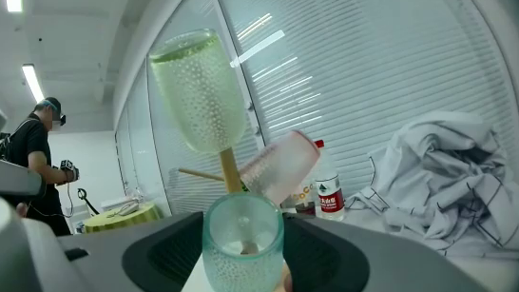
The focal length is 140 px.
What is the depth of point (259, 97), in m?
0.573
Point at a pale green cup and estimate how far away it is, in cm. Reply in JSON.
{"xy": [199, 88], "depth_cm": 9.6}
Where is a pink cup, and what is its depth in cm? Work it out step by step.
Position in the image: (279, 167)
Edges: (266, 147), (298, 186)
Size in the image = sqrt((298 - 266)**2 + (186 - 147)**2) = 50 px
Real size ~ 6.8 cm
Distance from the camera = focal length * real size / size in the image = 140 * 6.8 / 50 = 19.0 cm
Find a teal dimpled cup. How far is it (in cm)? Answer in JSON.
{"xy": [243, 250], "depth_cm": 8.0}
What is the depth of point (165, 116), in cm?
106.2
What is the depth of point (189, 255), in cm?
7.2
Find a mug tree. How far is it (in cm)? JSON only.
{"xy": [229, 169], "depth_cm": 18.6}
